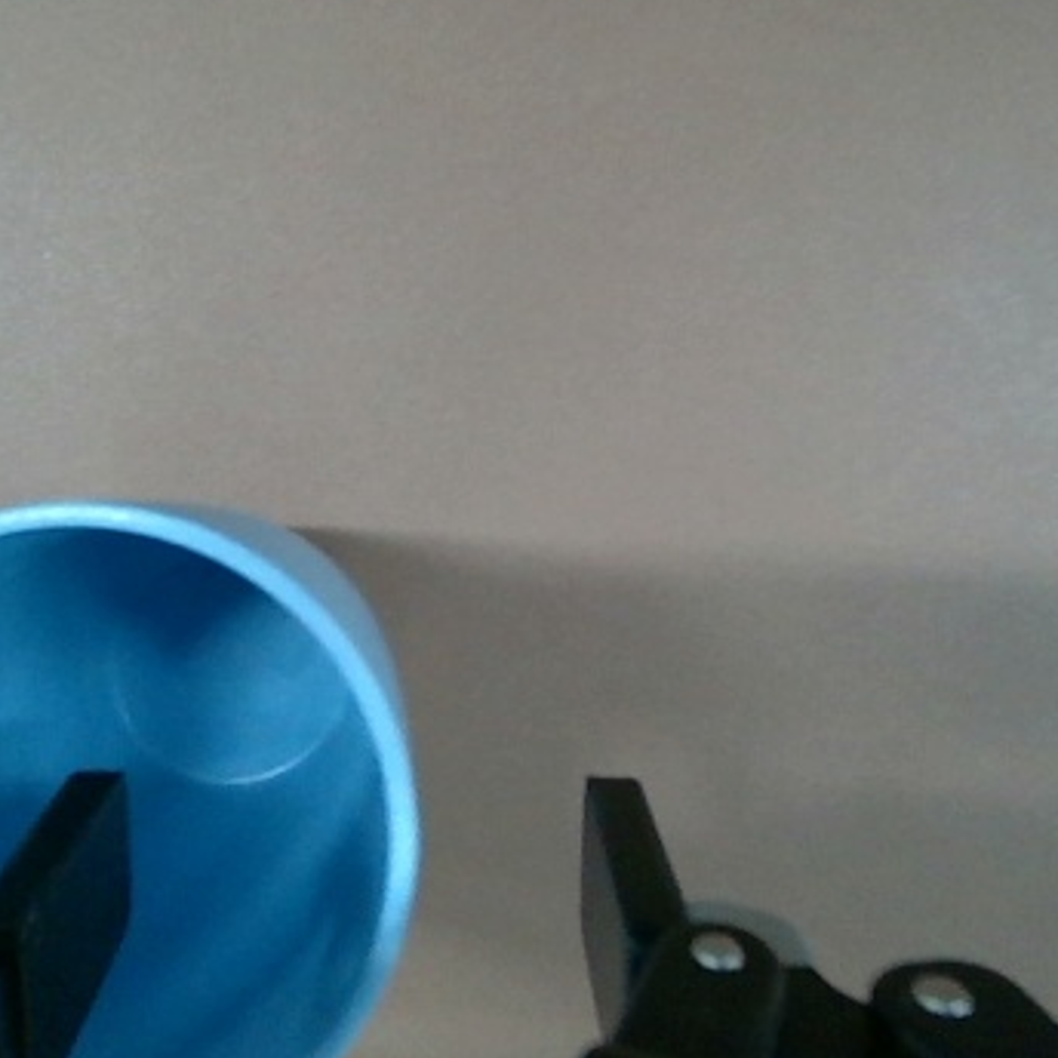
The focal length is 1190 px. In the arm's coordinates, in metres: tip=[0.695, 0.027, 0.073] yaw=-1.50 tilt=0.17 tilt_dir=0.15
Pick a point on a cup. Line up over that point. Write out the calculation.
Cup: pixel (115, 736)
Where the gripper would land: (363, 834)
Error right in the image ≈ -0.051 m
Error up in the image ≈ 0.001 m
Image right, in the arm's axes = (cos(yaw), sin(yaw)) = (cos(-1.50), sin(-1.50)) = (0.071, -0.997)
Image up, in the arm's axes = (-sin(yaw), cos(yaw)) = (0.997, 0.071)
Move = error right * image right + error up * image up = -0.051 * (0.071, -0.997) + 0.001 * (0.997, 0.071) = (-0.003, 0.051) m
New position = tip + move = (0.695, 0.027) + (-0.003, 0.051) = (0.692, 0.078) m
Length of the move = sqrt((-0.003)^2 + 0.051^2) = 0.051 m
Lined up already (within 0.02 m)? 0.051 >= 0.02, so no
